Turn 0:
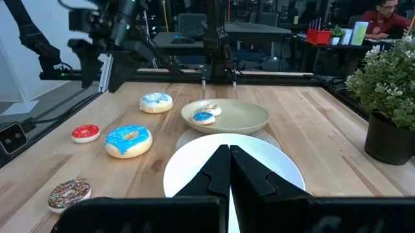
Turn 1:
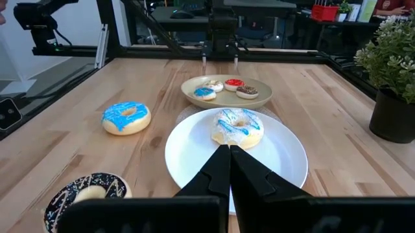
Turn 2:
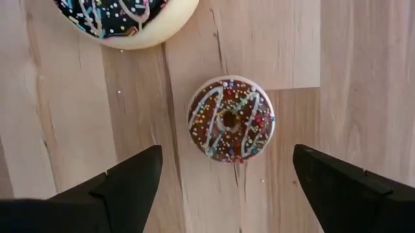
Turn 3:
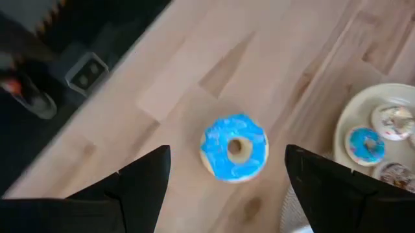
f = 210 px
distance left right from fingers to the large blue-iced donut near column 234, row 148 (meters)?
right 0.017m
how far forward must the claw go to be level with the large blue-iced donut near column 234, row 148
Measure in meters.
0.128m
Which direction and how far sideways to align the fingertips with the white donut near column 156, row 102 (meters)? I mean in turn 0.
left 0.147m
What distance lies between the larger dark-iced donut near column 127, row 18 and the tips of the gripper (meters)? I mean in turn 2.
0.082m
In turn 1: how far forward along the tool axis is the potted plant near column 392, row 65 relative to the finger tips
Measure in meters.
0.211m
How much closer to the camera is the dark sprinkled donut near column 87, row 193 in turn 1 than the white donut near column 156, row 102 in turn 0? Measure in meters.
0.298m
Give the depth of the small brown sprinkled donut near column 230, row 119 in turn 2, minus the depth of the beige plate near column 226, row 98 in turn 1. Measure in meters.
-0.356m
